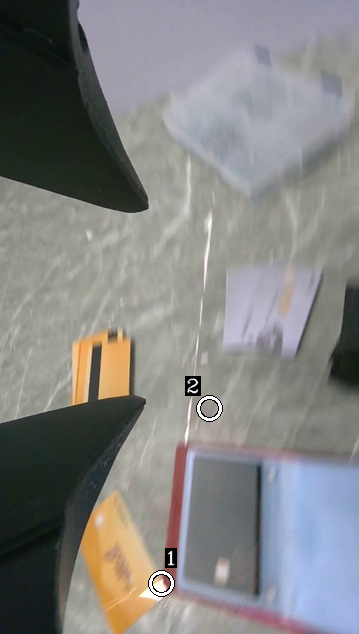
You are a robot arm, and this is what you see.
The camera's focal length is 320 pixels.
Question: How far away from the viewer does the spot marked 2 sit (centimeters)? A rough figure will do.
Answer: 29

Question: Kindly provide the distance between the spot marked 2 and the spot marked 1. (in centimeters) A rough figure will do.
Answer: 14

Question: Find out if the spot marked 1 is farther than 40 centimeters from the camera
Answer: No.

